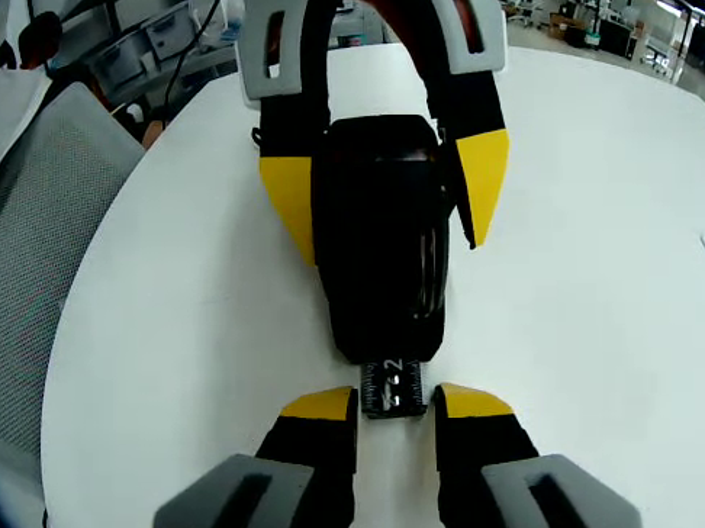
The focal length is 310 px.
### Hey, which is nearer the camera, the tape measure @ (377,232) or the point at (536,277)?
The tape measure @ (377,232)

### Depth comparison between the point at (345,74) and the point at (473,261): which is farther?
The point at (345,74)

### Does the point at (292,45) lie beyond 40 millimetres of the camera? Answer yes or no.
Yes

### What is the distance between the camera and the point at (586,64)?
About 338 millimetres

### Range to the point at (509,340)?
About 130 millimetres

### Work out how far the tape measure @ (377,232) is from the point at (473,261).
About 91 millimetres

